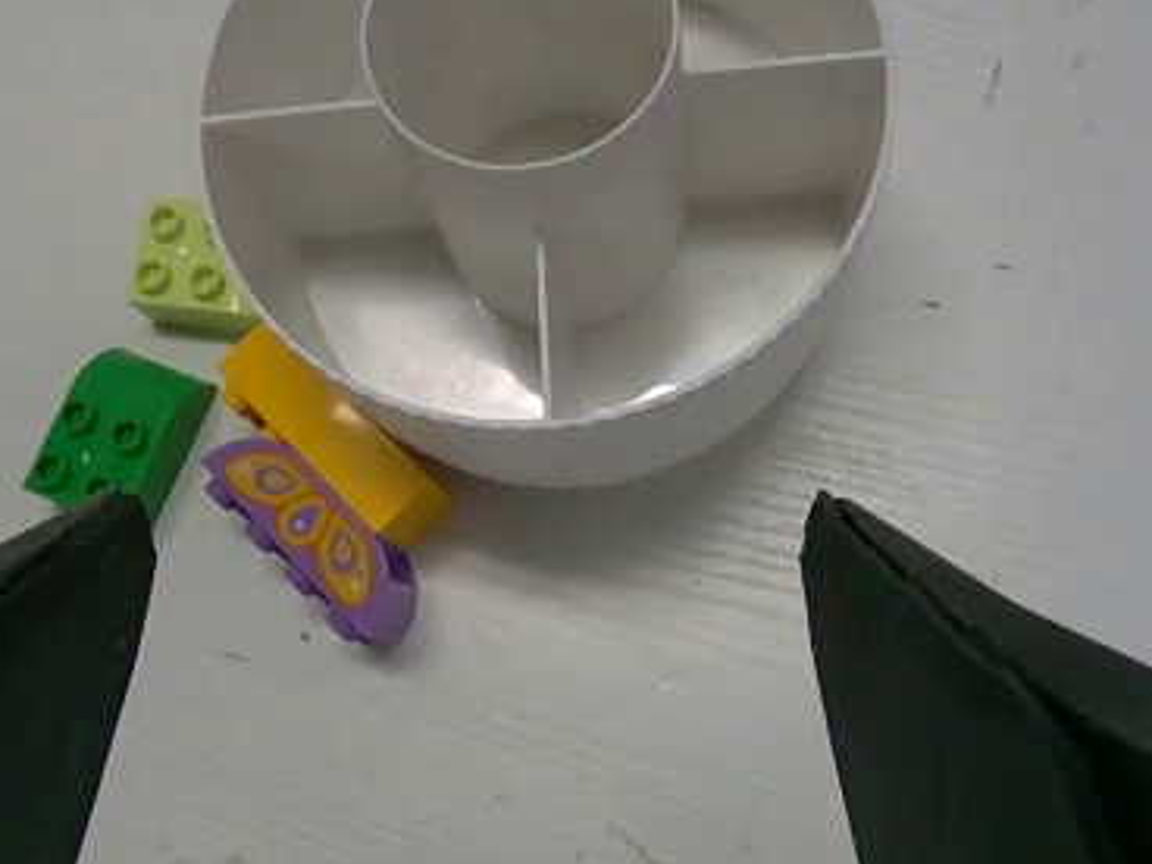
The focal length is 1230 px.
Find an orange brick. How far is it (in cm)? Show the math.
Position in the image: (333, 439)
Edges: (230, 350), (434, 526)
Size in the image = sqrt((434 - 230)**2 + (526 - 350)**2) = 269 px
True size ~ 7.0 cm
Distance from the camera = focal length * true size / size in the image = 1230 * 7.0 / 269 = 32.0 cm
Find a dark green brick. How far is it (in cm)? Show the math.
Position in the image: (117, 433)
Edges: (59, 410), (182, 466)
Size in the image = sqrt((182 - 59)**2 + (466 - 410)**2) = 135 px
True size ~ 3.6 cm
Distance from the camera = focal length * true size / size in the image = 1230 * 3.6 / 135 = 32.8 cm
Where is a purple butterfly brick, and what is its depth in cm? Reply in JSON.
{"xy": [314, 540], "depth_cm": 30.2}
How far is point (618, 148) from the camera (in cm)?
23.1
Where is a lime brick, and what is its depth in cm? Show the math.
Position in the image: (192, 270)
Edges: (146, 214), (204, 332)
Size in the image = sqrt((204 - 146)**2 + (332 - 214)**2) = 131 px
True size ~ 3.7 cm
Distance from the camera = focal length * true size / size in the image = 1230 * 3.7 / 131 = 34.7 cm
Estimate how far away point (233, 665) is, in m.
0.329
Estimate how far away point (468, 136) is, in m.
0.288
